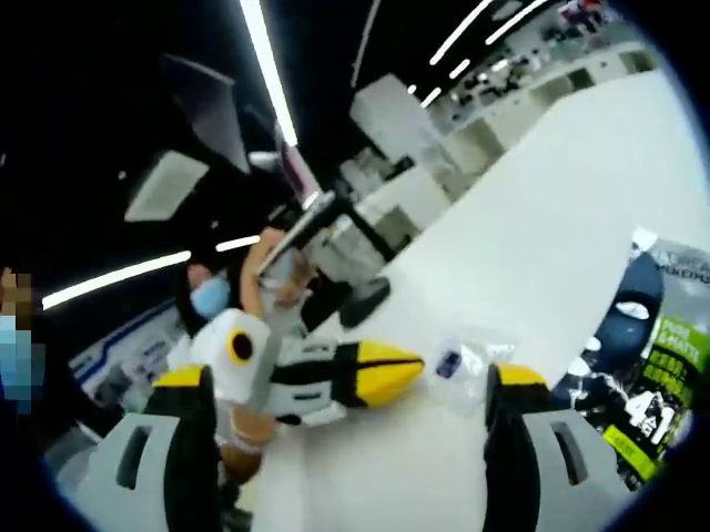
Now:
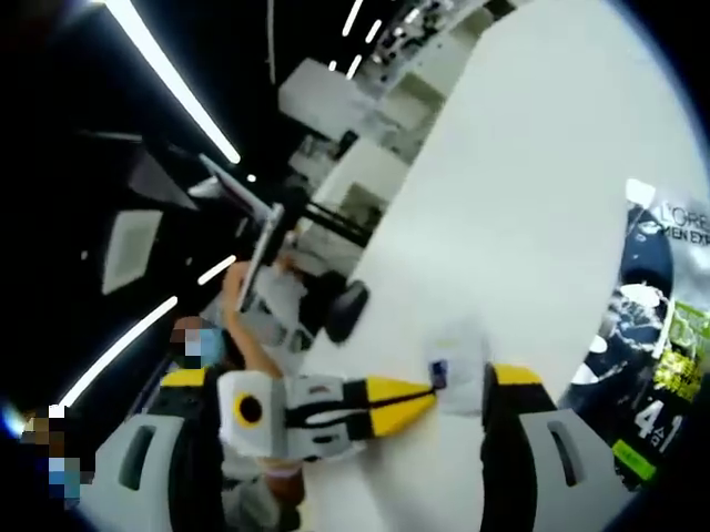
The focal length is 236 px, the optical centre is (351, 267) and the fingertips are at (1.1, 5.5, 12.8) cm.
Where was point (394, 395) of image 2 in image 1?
[383, 358]
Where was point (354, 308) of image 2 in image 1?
[372, 300]
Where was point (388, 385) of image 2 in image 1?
[381, 349]
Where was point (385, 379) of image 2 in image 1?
[379, 345]
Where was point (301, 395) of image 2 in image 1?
[294, 352]
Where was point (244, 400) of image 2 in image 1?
[239, 336]
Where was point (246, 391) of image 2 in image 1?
[244, 329]
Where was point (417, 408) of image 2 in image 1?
[404, 374]
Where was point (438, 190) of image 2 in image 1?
[479, 219]
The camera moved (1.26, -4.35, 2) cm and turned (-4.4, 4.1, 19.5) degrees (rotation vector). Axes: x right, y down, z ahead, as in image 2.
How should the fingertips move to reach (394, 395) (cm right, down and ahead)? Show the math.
Match in image 1: (383, 358)
Lens distortion: too large to triangulate
Depth by eye ~ 15.2 cm
Right of the camera ~ 3.1 cm
Down from the camera ~ 9.4 cm
From the fingertips = (right, down, depth) - fingertips = (3.1, 9.4, 15.2) - (1.1, 5.5, 12.8) = (2.0, 3.9, 2.4) cm
Would the fingertips close on that exact spot? no
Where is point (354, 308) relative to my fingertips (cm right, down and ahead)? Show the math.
Match in image 1: (372, 300)
Lens distortion: small
Without the rotation = (372, 300) rotated by (4.4, -4.1, -19.5) degrees = (362, 276)
Disparity in y = 276 - 308 = -32 px
Pixels from centre = 276 - 267 = 9 px
Depth = (focal length * move down - pixels from centre * move ahead) / disparity = (236 * (-4.35) - 9 * 2) / (-32) = (-1026.6 - 18) / (-32) = -1044.6 / (-32) = 32.6 cm
Right of the camera = (x - centre x) * depth / focal length = (354 - 351) * 32.6 / 236 = 0.4 cm
Down from the camera = (y - centre y) * depth / focal length = (308 - 267) * 32.6 / 236 = 5.7 cm
From the fingertips = (right, down, depth) - fingertips = (0.4, 5.7, 32.6) - (1.1, 5.5, 12.8) = (-0.7, 0.2, 19.8) cm
Would the fingertips close on that exact spot? no
